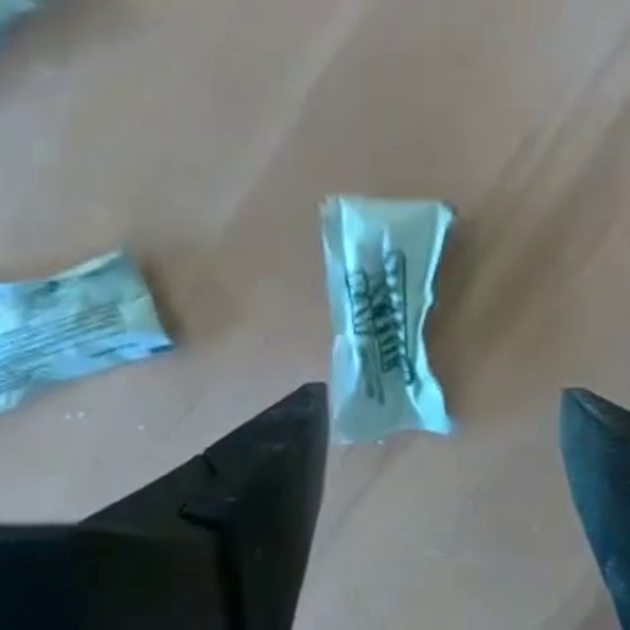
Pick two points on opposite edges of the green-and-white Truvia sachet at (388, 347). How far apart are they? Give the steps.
True size ≈ 6.0 cm
Opposite edges: (388, 199), (388, 433)
Apparent size = 433 − 199 = 234 px
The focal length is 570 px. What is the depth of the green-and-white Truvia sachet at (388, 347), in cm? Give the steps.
Distance from the camera = focal length × true size / apparent size = 570 × 6.0 / 234 = 14.6 cm
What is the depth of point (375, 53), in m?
0.130
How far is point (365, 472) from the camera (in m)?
0.154
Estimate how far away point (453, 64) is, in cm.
13.1
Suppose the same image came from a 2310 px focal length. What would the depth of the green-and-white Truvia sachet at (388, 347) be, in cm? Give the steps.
Distance from the camera = focal length × true size / apparent size = 2310 × 6.0 / 234 = 59.2 cm
